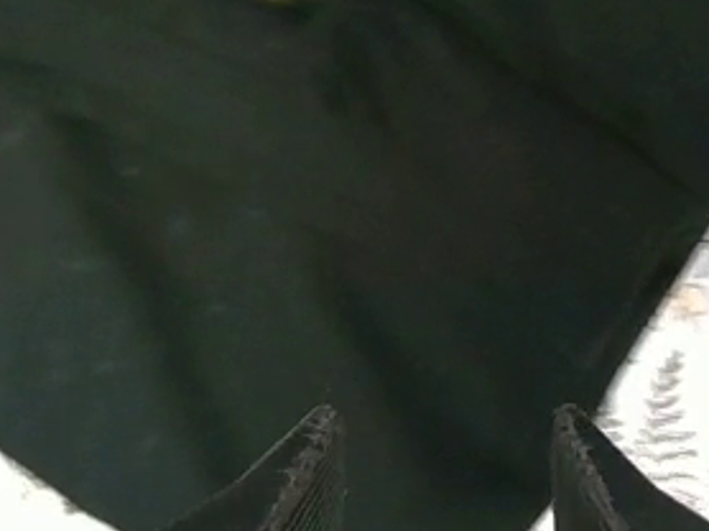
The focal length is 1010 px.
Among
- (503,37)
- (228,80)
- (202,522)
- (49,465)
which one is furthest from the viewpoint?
(49,465)

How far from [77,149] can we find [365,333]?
97 millimetres

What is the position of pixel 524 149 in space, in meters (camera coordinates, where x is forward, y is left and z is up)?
(0.240, -0.041, 0.028)

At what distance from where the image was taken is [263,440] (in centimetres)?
27.2

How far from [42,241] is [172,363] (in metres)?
0.052

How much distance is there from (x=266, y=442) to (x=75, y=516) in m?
0.096

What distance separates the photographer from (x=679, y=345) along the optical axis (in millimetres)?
239

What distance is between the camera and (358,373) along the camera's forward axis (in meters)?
0.261

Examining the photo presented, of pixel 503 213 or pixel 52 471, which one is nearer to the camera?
pixel 503 213

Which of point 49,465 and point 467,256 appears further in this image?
point 49,465

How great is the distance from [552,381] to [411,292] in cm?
4.2

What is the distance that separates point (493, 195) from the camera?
245 millimetres

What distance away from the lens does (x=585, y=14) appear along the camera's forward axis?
227 millimetres

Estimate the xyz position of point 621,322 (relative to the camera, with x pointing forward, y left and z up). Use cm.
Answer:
(24.1, -6.6, -1.4)

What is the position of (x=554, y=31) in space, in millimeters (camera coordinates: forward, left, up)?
(231, -47, 54)

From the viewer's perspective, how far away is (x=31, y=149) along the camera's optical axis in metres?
0.290

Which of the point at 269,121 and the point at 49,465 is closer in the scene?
the point at 269,121

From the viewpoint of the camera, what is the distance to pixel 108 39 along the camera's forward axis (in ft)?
0.911

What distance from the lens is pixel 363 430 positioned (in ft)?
0.847

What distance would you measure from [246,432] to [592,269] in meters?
0.103

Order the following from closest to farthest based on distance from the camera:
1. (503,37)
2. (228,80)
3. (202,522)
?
(202,522), (503,37), (228,80)

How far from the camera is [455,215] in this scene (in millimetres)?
249

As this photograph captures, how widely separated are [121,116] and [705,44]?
0.155m
